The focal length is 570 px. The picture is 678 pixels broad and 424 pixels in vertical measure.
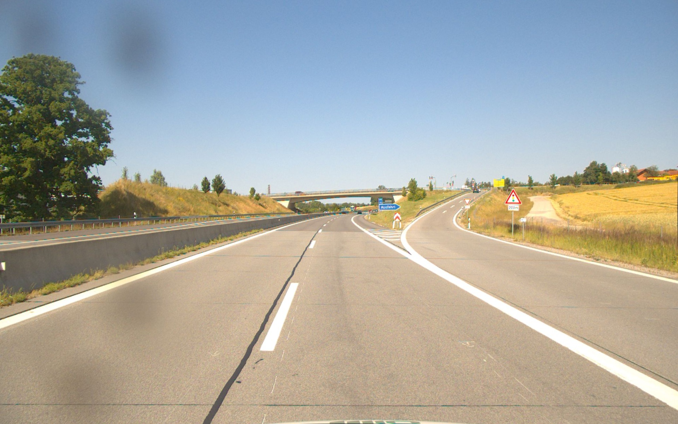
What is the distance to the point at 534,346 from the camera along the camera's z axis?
6590mm

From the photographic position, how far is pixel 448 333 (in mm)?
7357

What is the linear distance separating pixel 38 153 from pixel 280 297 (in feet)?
190

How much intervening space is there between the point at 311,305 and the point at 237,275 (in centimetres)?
464

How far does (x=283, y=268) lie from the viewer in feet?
49.7

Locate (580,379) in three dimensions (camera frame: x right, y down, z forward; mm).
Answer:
(2199, 1522, 5327)

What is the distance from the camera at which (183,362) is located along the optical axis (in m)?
5.69

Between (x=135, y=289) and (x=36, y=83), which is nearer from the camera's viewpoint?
(x=135, y=289)

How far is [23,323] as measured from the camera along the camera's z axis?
7.68 metres

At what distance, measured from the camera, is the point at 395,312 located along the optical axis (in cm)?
874

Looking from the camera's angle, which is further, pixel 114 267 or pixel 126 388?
pixel 114 267

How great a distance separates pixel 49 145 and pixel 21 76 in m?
7.03

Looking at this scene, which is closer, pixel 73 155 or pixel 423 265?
pixel 423 265

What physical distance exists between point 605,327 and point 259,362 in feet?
15.9

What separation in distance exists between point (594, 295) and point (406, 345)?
585cm

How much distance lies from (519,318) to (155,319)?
5.23 m

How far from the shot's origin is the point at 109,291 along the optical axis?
1063 cm

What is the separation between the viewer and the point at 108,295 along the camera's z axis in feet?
32.9

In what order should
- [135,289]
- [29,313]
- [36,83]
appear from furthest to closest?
[36,83] > [135,289] > [29,313]

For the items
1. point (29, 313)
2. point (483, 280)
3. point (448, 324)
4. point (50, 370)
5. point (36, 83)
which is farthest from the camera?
point (36, 83)

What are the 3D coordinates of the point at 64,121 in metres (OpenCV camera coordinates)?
(-30.16, -8.90, 61.34)

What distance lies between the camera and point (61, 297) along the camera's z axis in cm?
989

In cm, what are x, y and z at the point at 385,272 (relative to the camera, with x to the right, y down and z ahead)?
(105, 154, 1449)
